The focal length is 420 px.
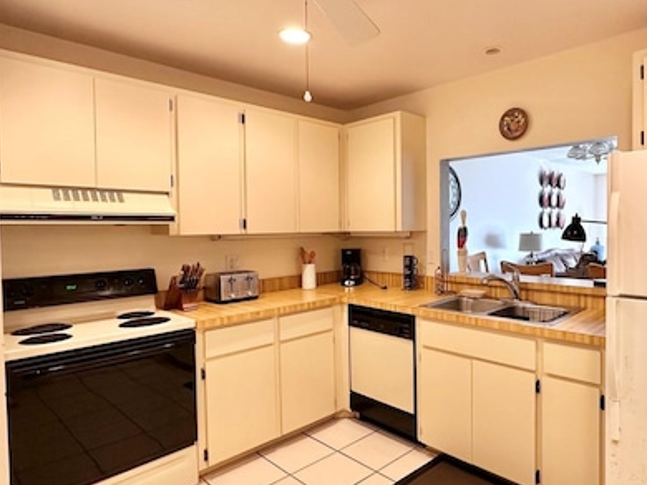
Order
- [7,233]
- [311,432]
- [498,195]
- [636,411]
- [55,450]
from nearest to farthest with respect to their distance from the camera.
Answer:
1. [636,411]
2. [55,450]
3. [7,233]
4. [311,432]
5. [498,195]

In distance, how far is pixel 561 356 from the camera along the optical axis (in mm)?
1824

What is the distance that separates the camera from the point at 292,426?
281 cm

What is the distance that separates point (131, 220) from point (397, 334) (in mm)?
1670

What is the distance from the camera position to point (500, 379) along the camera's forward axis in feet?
6.85

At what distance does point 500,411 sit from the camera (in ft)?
6.90

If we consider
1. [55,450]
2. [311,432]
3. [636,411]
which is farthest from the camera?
[311,432]

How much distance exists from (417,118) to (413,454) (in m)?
2.36

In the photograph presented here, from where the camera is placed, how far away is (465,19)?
202 centimetres

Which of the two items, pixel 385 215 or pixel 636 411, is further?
pixel 385 215

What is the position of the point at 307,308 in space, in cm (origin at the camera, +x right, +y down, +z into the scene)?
(-7, 45, 289)

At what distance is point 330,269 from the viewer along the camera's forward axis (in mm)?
3821

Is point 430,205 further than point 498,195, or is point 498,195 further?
point 498,195

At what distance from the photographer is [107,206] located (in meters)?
2.44

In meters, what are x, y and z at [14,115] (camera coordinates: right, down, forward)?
(-1.39, -0.59, 2.24)

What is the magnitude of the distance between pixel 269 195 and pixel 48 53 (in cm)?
140

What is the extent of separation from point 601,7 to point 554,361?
1730 millimetres

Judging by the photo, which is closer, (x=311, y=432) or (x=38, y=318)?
(x=38, y=318)

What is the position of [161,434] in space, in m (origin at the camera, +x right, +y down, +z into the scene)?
(-0.78, 0.98, 2.33)

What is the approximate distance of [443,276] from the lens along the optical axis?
3009mm

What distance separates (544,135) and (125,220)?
2.50 meters

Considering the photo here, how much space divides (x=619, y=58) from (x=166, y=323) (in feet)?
9.45

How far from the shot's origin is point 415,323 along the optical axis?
2.55 metres
